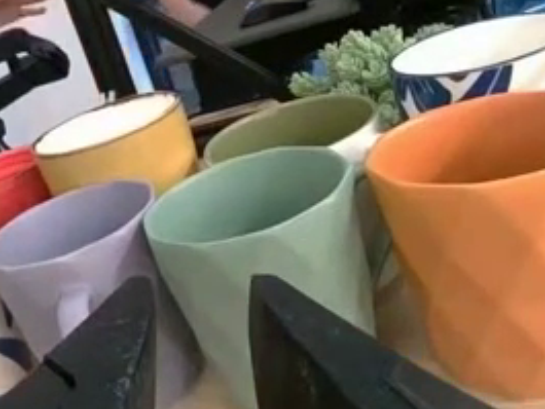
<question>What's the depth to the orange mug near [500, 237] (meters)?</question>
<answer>approximately 0.241 m</answer>
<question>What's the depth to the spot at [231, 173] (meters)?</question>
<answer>approximately 0.319 m</answer>
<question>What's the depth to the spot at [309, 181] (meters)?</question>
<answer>approximately 0.304 m</answer>
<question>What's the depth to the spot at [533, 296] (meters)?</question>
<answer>approximately 0.253 m</answer>
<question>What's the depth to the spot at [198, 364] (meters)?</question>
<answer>approximately 0.332 m</answer>
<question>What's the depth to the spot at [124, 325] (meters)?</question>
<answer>approximately 0.083 m</answer>
